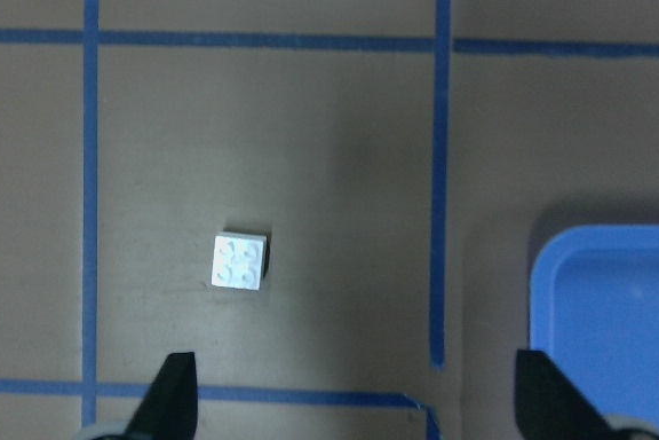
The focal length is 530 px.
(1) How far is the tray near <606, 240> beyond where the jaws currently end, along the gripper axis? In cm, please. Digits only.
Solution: 16.7
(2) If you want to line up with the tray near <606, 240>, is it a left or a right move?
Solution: right
